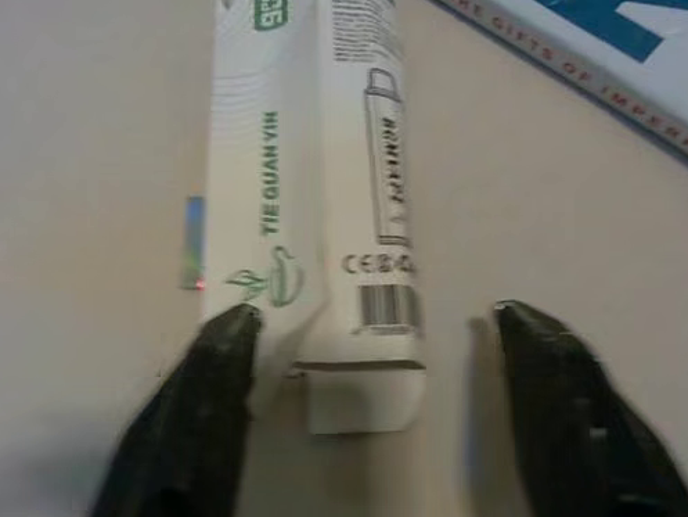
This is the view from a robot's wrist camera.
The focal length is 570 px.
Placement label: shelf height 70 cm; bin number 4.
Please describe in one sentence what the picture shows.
A slender white carton with green and black printing lies on a pale surface between two dark gripper fingers, with part of a book visible in the upper right corner.
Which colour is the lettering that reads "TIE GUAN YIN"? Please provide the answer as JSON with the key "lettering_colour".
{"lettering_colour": "green"}
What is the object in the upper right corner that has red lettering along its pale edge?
A book
Between the box located at (x=317, y=154) and the spot at pixel (x=194, y=356), what's closest to the camera?
The spot at pixel (x=194, y=356) is the nearer one.
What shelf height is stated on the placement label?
70 cm
